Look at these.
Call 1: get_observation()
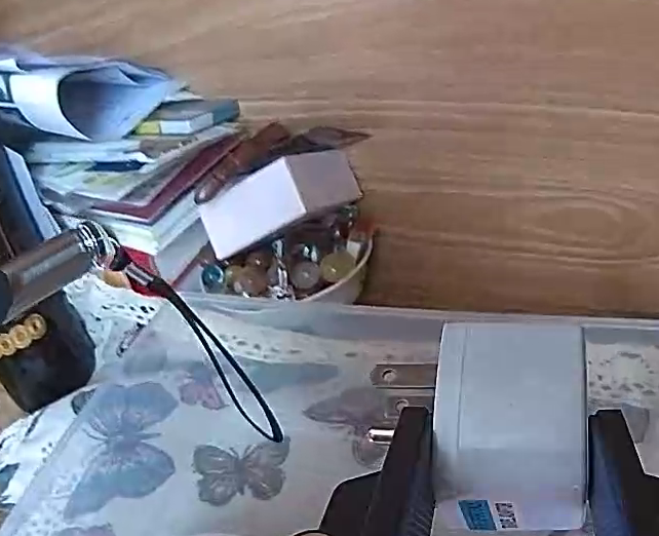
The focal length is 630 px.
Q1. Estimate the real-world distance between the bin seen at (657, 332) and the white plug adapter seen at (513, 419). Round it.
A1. 0.16 m.

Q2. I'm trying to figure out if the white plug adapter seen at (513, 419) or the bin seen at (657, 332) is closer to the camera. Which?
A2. The white plug adapter.

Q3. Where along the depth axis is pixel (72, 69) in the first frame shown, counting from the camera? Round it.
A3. 0.33 m.

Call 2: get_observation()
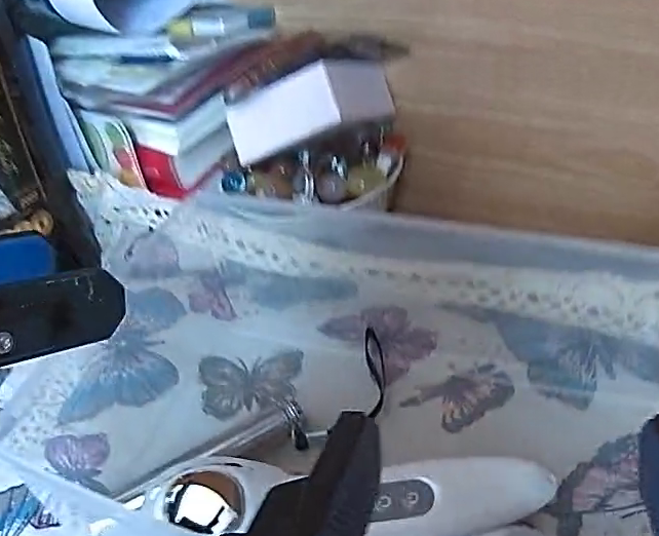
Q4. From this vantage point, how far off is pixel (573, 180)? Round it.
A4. 0.35 m.

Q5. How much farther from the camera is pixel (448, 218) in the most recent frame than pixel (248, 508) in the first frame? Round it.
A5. 0.12 m.

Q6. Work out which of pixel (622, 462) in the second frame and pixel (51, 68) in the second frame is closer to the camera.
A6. Pixel (622, 462) in the second frame.

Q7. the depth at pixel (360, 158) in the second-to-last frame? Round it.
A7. 0.39 m.

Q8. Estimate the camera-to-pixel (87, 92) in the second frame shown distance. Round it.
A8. 0.33 m.

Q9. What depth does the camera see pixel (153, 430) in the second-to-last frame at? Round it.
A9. 0.34 m.

